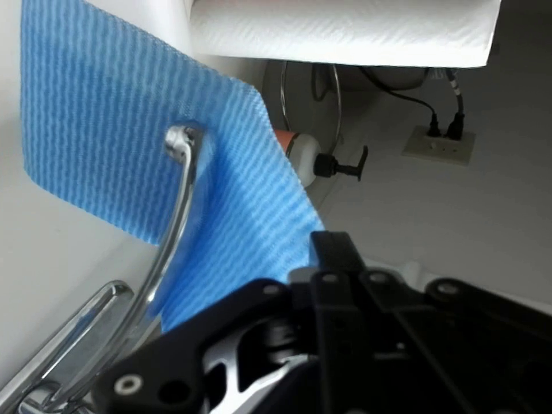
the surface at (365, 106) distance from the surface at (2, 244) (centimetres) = 74.3
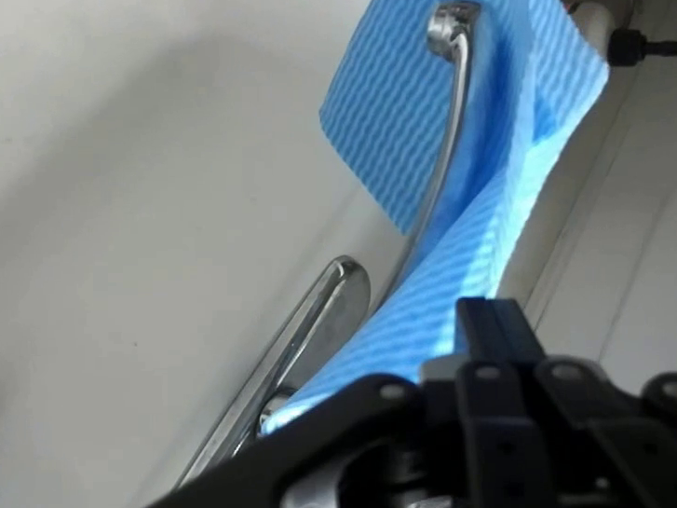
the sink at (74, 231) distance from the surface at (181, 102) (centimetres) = 13.5
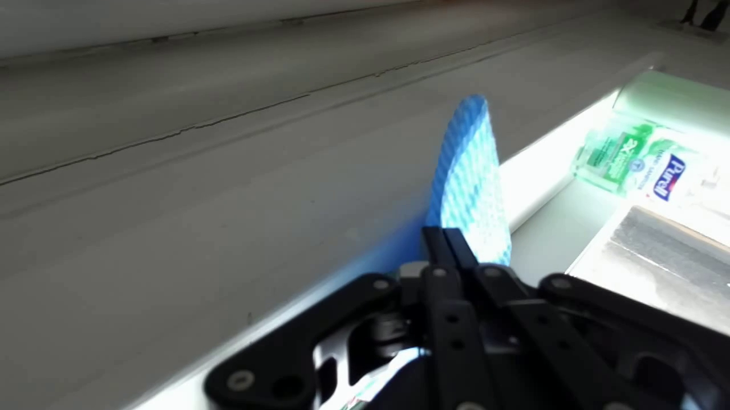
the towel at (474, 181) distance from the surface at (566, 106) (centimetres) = 20.3
